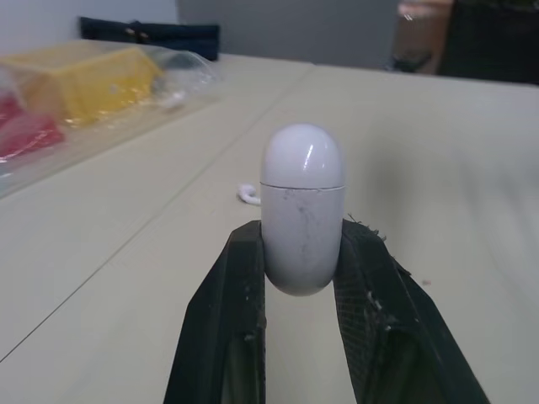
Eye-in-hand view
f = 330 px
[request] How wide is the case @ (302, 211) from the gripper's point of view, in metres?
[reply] approx. 0.020 m
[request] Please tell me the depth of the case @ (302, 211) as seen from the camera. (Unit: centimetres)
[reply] approx. 7.4 cm
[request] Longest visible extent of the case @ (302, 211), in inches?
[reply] approx. 1.6 in
